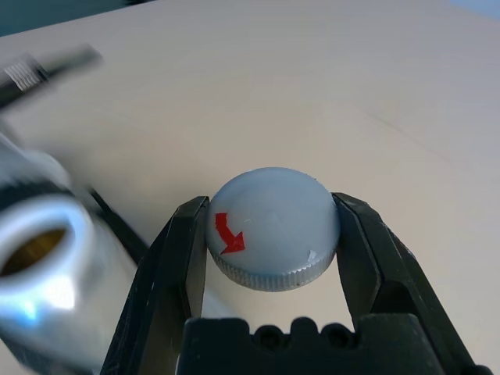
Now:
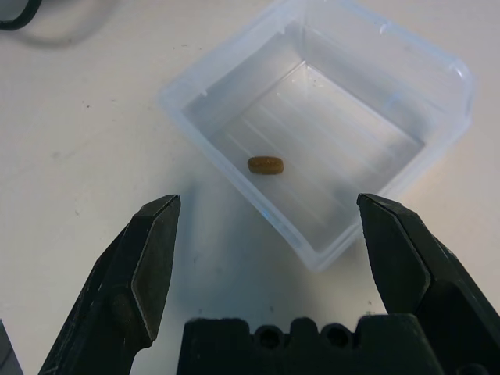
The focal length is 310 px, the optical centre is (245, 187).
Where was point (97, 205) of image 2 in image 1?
out of view
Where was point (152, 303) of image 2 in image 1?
on the gripper
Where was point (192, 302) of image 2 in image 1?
out of view
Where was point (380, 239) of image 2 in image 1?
on the gripper
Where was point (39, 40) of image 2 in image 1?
out of view
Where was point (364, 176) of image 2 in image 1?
out of view
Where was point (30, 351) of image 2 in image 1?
out of view
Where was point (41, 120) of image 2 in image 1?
out of view
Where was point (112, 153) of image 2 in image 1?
out of view
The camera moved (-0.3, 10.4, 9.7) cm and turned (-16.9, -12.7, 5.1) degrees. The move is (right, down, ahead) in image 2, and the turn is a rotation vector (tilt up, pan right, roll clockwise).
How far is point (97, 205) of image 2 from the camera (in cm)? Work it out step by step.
Same point in image 1: out of view, so can't triangulate
Estimated depth ≈ 17.5 cm
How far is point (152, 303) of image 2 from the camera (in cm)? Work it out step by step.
Same point in image 1: it moves with the camera, so can't triangulate
Estimated depth ≈ 9.1 cm
